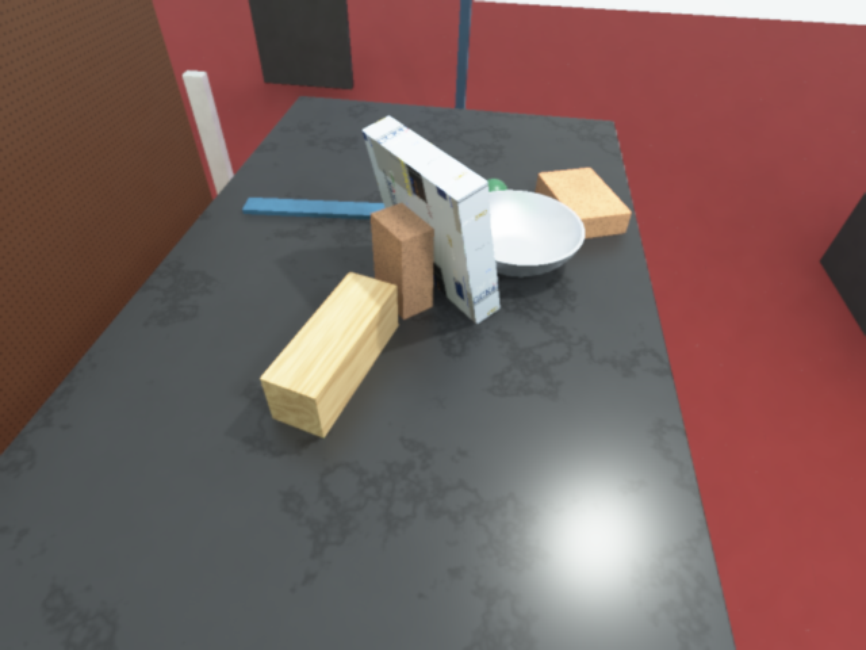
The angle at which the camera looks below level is 44 degrees.
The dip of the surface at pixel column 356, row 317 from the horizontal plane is 0 degrees.
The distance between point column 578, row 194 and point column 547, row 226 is 0.08 m.
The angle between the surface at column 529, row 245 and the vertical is 88 degrees.
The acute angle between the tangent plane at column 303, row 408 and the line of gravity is 0 degrees.
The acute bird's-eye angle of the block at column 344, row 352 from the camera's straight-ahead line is 21 degrees.
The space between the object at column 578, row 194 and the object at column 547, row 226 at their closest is 0.01 m.
